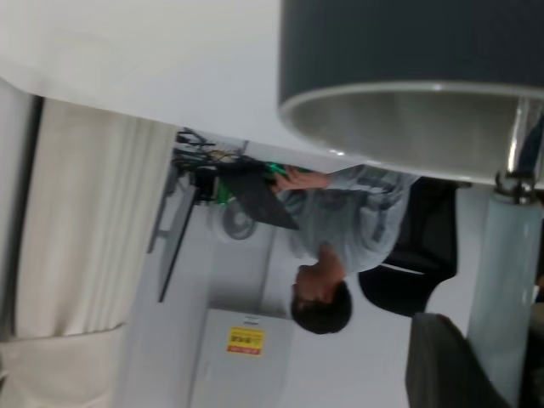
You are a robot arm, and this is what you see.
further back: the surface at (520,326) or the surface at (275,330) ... surface at (275,330)
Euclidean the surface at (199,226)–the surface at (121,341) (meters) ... 2.09
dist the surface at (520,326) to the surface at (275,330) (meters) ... 2.96
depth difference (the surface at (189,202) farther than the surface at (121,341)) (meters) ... 0.77
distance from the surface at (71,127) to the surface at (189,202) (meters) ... 0.92
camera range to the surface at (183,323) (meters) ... 2.99
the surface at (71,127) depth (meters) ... 0.69
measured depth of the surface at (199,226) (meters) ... 2.93
